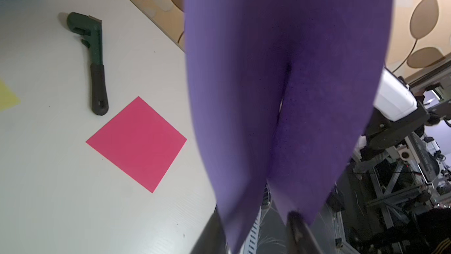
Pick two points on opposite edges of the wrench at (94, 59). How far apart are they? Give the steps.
Real size: about 20.9 cm
Opposite edges: (81, 14), (108, 107)
Size in pixels = sqrt((108 - 81)^2 + (107 - 14)^2) = 97 px
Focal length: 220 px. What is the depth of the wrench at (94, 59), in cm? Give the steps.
Distance from the camera = focal length * real size / size in pixels = 220 * 20.9 / 97 = 47.4 cm
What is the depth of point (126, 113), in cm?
46.0
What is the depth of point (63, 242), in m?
0.303
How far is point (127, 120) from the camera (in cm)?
45.4
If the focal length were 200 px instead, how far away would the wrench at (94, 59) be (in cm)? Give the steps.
Distance from the camera = focal length * real size / size in pixels = 200 * 20.9 / 97 = 43.1 cm
